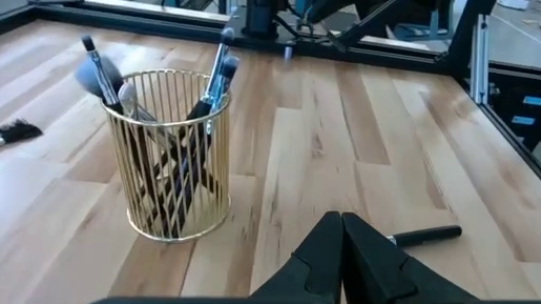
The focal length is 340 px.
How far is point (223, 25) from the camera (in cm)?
60.6
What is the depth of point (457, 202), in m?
0.335
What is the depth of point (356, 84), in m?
0.528
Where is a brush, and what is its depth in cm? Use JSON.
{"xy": [16, 132], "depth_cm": 31.3}
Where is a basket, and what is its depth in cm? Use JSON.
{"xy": [170, 147], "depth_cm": 21.0}
